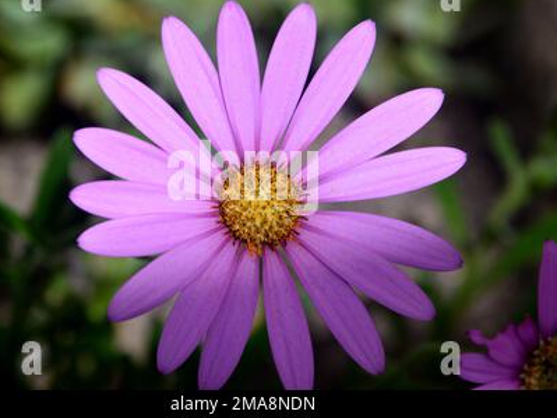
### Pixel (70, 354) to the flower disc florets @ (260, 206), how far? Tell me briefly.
Straight-line distance, pixel (70, 354) to the flower disc florets @ (260, 206): 5.1 centimetres.

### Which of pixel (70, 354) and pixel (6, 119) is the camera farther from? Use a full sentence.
As for pixel (70, 354) and pixel (6, 119), the farther away is pixel (6, 119).

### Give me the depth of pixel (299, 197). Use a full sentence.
Pixel (299, 197) is at a depth of 18.1 centimetres.

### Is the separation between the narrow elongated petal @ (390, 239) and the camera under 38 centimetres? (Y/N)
Y

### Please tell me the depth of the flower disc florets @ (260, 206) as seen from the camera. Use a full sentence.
Along the camera's viewing axis, the flower disc florets @ (260, 206) are 18.0 centimetres out.

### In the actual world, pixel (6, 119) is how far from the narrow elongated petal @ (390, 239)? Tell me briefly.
Straight-line distance, pixel (6, 119) to the narrow elongated petal @ (390, 239): 12.9 centimetres.

